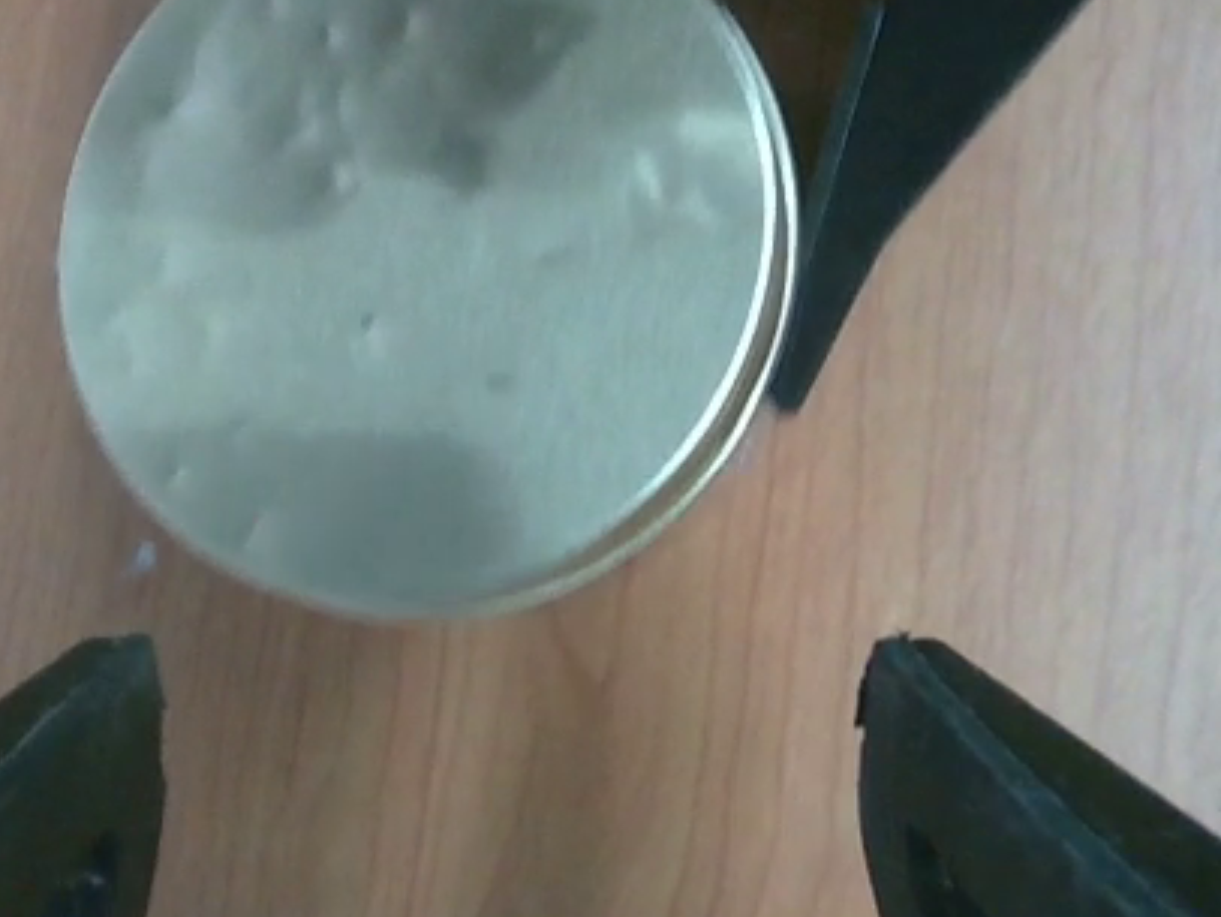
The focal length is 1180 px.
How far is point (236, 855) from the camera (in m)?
0.184
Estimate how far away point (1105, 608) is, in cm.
16.2
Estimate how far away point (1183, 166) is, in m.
0.171
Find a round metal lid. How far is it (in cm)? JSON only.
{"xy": [428, 260], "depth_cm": 12.4}
